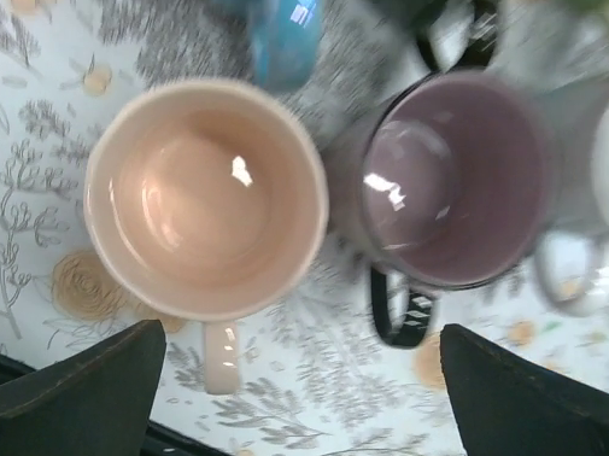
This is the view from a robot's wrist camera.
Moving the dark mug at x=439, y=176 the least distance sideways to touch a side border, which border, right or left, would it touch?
right
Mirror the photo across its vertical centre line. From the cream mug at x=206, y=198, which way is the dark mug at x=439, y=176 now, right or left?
left
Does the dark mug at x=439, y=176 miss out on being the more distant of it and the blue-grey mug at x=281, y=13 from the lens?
no
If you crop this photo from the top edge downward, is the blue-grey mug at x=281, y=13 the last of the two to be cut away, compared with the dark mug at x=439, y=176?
no
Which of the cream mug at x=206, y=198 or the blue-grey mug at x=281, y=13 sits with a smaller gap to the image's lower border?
the cream mug
